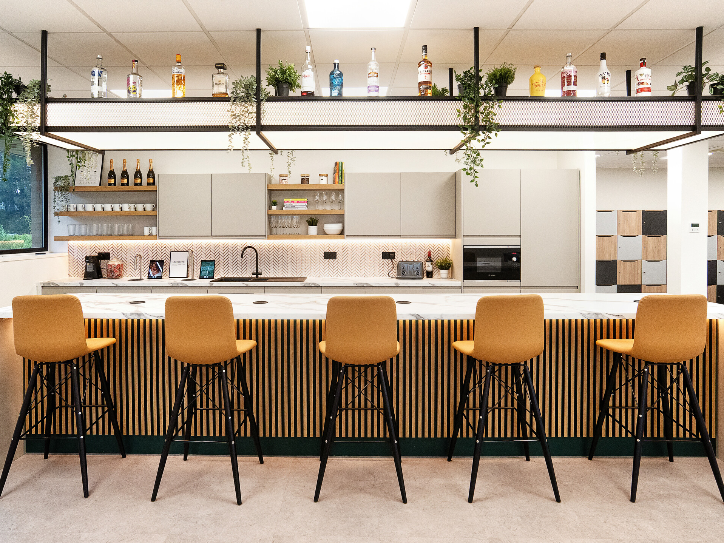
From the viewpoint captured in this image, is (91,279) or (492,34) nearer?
(492,34)

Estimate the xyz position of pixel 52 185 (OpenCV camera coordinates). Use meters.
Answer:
(-3.93, -1.09, 5.95)

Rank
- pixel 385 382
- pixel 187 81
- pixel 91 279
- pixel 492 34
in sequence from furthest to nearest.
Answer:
1. pixel 91 279
2. pixel 187 81
3. pixel 492 34
4. pixel 385 382

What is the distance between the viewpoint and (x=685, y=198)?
15.3ft

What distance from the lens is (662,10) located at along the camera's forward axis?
9.28 ft

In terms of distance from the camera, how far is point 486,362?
107 inches

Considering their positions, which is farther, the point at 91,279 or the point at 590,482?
the point at 91,279

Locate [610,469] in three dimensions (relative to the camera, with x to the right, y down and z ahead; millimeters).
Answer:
(1548, 1235, 2983)

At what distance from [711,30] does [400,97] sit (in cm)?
212

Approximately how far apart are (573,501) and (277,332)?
6.51ft

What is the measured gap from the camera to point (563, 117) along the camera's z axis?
3.17 metres

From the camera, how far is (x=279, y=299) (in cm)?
336

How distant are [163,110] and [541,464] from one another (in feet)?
11.2

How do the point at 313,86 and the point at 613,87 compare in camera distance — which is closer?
the point at 313,86

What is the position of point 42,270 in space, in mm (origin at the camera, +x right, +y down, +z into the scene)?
(-3650, -11, 5388)

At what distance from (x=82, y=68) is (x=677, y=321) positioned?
461cm

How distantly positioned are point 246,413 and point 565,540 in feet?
6.14

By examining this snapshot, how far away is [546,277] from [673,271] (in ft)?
4.01

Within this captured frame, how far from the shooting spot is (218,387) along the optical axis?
3124 mm

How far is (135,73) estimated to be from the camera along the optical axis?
338 centimetres

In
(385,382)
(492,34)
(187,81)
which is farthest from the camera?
(187,81)

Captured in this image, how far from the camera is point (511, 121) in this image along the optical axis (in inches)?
125

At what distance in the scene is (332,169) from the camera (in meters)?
5.99
